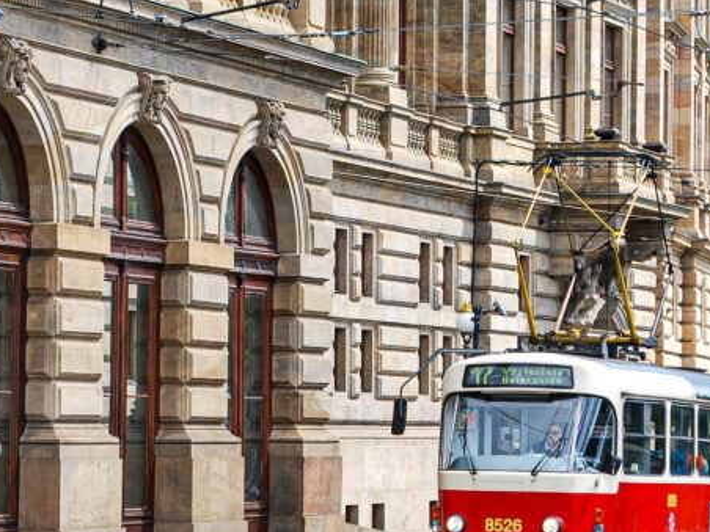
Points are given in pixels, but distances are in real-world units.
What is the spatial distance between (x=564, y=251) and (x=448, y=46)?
18.6 feet

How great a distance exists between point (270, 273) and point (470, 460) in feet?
23.5

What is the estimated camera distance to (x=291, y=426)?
37.0 m

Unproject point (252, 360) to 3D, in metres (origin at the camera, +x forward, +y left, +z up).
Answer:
(36.58, 1.46, -1.34)

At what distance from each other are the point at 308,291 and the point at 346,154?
255 inches

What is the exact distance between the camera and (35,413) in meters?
30.5

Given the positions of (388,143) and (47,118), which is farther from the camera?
(388,143)

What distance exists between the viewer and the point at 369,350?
4520 centimetres

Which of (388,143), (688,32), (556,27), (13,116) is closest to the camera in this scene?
(13,116)

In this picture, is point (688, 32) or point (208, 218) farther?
point (688, 32)

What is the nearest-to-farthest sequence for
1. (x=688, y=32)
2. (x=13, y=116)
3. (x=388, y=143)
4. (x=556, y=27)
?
1. (x=13, y=116)
2. (x=388, y=143)
3. (x=556, y=27)
4. (x=688, y=32)

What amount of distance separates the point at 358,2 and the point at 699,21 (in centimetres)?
2391

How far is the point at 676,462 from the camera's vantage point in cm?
3240

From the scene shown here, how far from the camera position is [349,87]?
147ft

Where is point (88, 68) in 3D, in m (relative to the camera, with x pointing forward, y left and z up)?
(31.15, 3.21, 2.39)

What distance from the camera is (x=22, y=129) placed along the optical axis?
1188 inches

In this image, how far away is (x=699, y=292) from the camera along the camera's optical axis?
220 feet

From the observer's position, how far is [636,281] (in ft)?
195

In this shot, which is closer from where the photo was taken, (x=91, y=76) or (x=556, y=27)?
(x=91, y=76)

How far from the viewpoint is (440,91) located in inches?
1981

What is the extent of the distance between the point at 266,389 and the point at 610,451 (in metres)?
7.83

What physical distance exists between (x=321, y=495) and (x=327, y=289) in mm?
3002

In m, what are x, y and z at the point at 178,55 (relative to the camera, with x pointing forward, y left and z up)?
(33.24, 2.27, 2.71)
